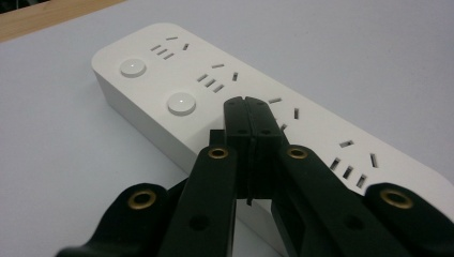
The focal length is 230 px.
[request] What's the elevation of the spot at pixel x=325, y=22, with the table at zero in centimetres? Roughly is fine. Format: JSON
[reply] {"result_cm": 0}
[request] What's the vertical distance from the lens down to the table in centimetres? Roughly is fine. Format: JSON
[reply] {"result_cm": 13}
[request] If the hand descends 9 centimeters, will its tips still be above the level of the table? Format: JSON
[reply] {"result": false}
